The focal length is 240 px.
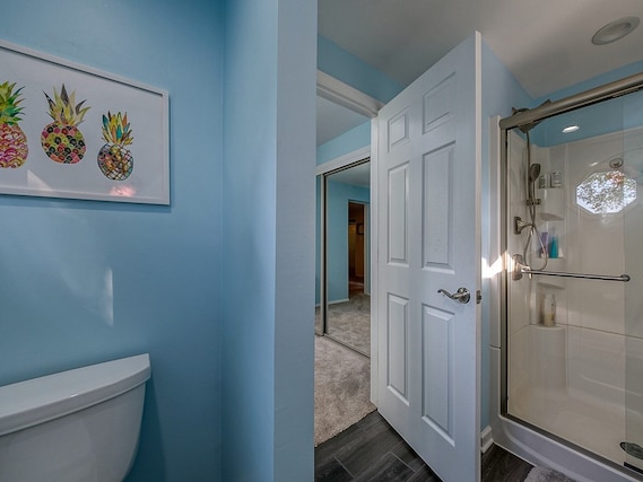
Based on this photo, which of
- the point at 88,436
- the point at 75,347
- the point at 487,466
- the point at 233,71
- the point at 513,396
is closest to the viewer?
the point at 88,436

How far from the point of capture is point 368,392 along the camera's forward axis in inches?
73.6

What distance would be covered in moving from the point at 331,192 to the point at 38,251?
3601 millimetres

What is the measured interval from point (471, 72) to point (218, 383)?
5.69ft

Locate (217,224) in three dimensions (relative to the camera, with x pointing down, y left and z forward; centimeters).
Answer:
(-7, 45, 108)

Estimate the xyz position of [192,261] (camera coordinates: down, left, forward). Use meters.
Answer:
(0.08, 0.53, 1.03)

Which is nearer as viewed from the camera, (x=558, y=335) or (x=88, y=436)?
(x=88, y=436)

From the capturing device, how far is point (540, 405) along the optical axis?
1.51 metres

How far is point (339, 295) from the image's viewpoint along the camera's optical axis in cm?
441

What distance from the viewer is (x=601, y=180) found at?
5.45 feet

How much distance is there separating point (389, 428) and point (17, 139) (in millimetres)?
2148

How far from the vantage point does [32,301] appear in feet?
2.56

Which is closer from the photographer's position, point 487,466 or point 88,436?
point 88,436

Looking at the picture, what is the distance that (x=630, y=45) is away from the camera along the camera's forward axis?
140cm

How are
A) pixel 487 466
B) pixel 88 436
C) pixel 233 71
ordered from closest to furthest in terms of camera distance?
pixel 88 436, pixel 233 71, pixel 487 466

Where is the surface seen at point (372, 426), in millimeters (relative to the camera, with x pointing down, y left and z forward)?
(1190, -334, 1541)

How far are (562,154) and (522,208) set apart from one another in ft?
1.98

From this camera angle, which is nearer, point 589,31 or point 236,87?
point 236,87

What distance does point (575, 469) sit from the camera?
1131mm

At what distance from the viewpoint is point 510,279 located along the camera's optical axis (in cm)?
156

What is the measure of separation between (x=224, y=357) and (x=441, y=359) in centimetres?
102

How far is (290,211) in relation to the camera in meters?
0.66

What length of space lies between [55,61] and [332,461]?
2043 mm
